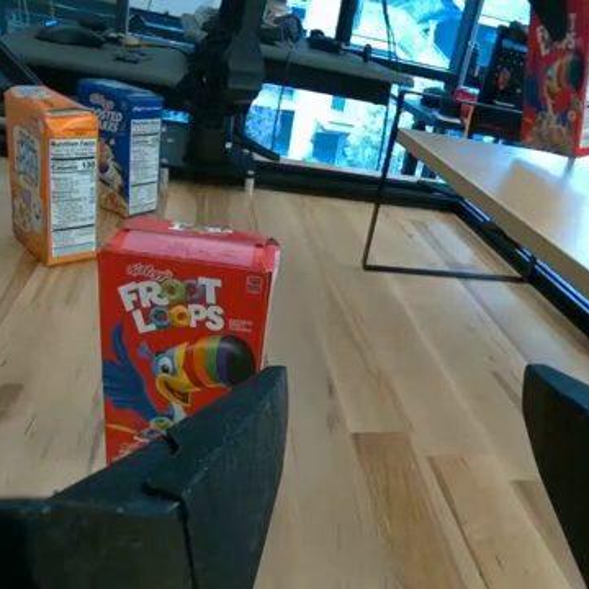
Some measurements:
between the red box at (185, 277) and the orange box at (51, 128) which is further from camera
The orange box
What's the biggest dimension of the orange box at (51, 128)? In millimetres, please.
135 mm
